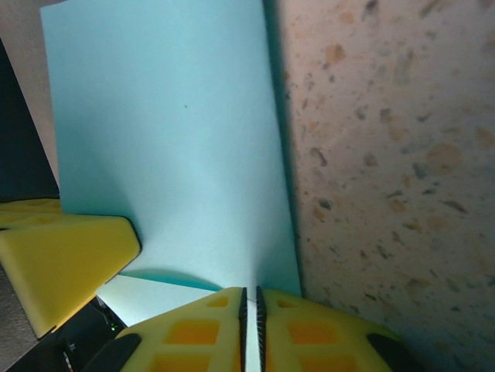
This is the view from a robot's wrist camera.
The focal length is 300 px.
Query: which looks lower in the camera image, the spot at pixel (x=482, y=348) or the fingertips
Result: The spot at pixel (x=482, y=348).
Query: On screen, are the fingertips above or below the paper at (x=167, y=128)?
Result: Below.
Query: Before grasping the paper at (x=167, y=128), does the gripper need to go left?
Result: Yep.
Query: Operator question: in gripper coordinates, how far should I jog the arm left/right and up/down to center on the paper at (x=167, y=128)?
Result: Left: 2.5cm; up: 4.9cm.
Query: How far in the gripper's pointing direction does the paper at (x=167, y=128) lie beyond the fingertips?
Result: 1.7cm.
